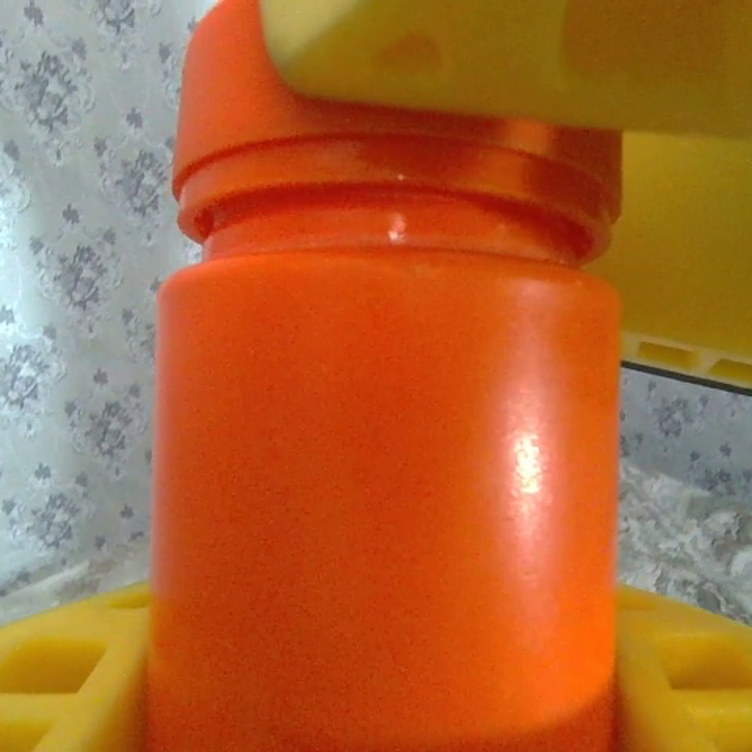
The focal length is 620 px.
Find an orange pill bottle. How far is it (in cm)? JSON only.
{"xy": [381, 502], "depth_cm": 5.2}
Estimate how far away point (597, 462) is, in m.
0.06
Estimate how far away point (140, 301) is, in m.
0.51
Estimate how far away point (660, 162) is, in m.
0.09
